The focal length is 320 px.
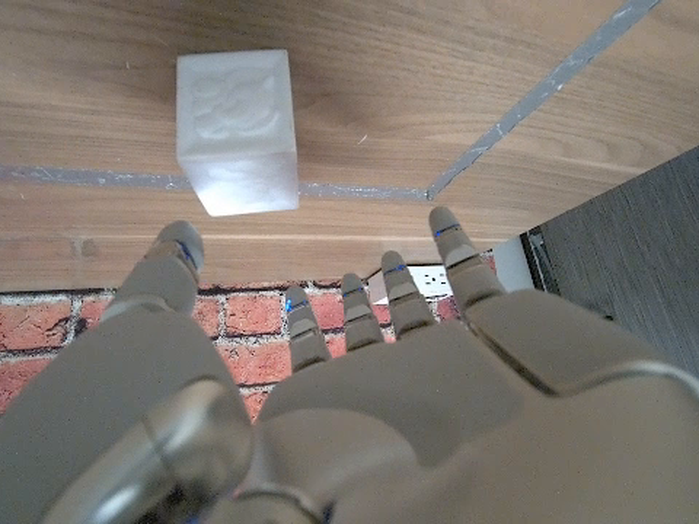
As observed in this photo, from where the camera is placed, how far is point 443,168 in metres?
0.282

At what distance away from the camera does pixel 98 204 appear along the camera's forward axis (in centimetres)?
24.3

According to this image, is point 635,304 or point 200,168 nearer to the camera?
point 200,168

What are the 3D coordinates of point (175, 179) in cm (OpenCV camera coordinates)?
(-12.9, -5.6, 23.2)

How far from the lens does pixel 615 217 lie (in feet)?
4.615

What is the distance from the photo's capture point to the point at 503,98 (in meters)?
0.218

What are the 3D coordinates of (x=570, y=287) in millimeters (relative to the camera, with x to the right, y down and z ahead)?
(989, 108, 1548)

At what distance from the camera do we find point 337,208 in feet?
1.039

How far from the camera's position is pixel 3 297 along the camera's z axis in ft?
1.227

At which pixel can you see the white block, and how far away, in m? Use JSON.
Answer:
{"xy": [236, 131], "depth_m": 0.137}

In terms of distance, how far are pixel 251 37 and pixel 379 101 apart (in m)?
0.081

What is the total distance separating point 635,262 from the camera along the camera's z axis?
132.4 cm

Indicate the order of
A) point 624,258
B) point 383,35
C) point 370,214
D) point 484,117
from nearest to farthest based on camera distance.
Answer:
point 383,35
point 484,117
point 370,214
point 624,258

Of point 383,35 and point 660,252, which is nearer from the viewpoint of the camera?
point 383,35

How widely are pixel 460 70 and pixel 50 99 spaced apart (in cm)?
21.8

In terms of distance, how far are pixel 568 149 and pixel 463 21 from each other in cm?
18.1

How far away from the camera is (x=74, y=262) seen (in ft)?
1.082

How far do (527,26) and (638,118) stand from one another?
0.517ft
